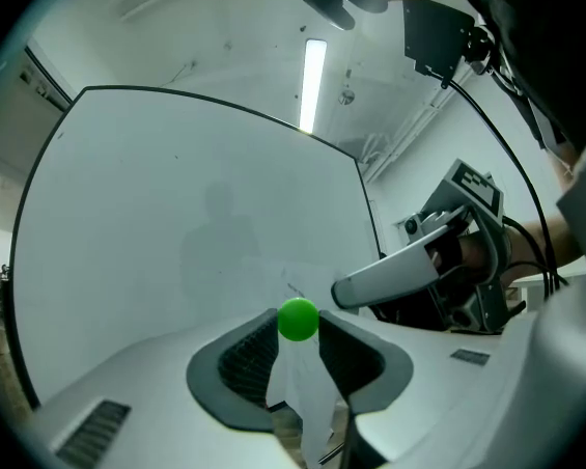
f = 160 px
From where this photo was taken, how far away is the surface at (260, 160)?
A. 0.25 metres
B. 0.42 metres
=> B
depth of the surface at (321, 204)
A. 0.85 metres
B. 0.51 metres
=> B
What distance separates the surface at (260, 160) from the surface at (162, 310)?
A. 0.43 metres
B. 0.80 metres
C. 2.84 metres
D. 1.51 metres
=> A
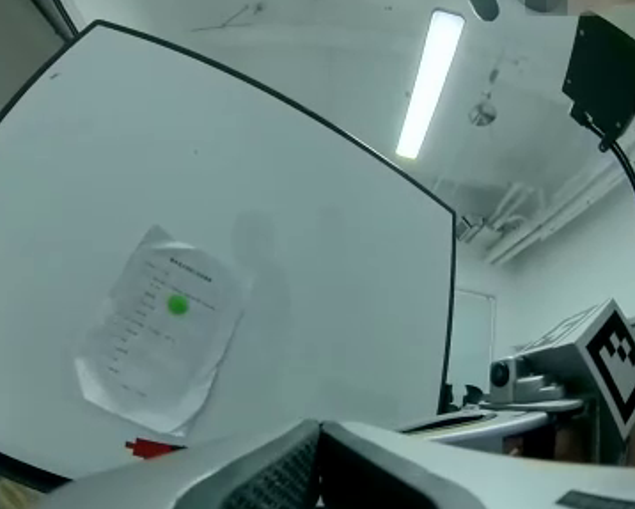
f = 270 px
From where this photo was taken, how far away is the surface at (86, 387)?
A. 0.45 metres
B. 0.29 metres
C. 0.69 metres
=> B
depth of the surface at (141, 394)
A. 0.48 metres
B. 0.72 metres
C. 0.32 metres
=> C
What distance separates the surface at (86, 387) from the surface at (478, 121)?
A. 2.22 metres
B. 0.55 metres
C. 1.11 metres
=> A
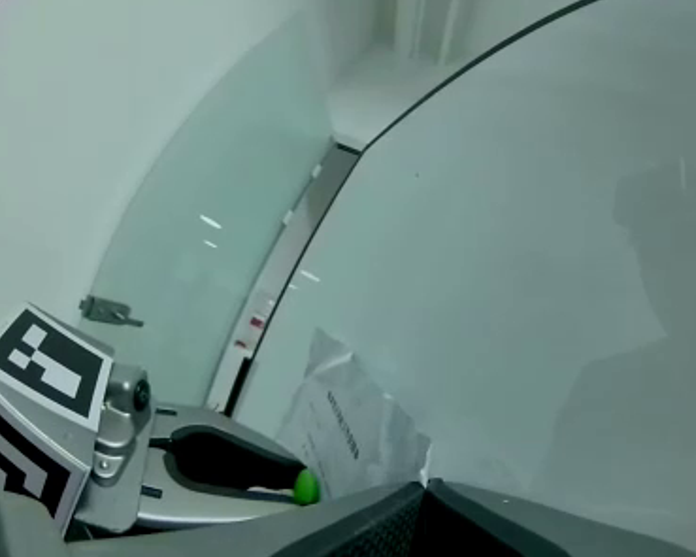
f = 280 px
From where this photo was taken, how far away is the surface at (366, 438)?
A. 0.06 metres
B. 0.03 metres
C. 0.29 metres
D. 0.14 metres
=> D
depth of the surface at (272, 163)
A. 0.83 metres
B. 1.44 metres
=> B
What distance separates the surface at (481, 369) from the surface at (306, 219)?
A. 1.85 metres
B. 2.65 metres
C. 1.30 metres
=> A
